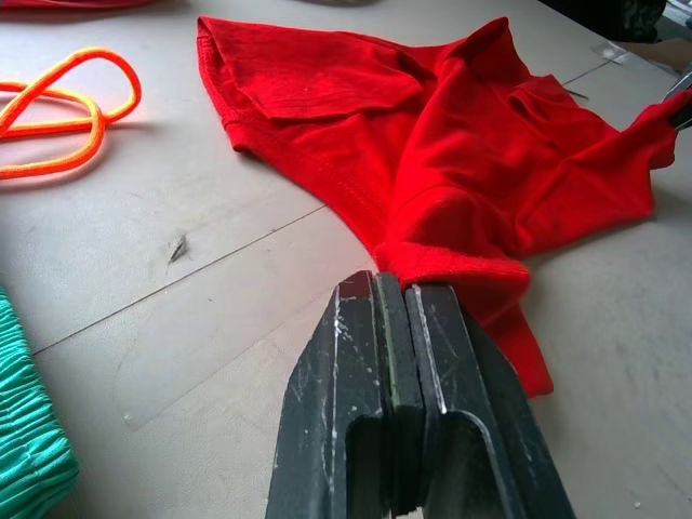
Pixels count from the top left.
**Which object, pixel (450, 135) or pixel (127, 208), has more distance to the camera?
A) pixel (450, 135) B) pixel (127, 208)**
A

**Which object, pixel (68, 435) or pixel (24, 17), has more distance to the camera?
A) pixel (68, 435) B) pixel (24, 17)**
B

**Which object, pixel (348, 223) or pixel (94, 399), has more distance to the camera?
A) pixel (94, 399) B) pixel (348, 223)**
B

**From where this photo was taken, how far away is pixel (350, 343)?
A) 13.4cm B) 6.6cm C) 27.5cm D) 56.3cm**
B

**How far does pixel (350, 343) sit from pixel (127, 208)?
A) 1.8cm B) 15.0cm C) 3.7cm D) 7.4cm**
B

